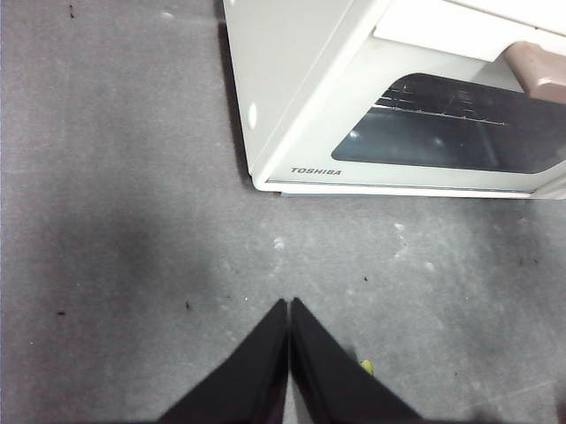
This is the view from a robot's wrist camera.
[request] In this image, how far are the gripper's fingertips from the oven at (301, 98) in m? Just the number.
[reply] 0.136
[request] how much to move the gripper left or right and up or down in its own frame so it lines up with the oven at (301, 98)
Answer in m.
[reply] right: 0.005 and up: 0.052
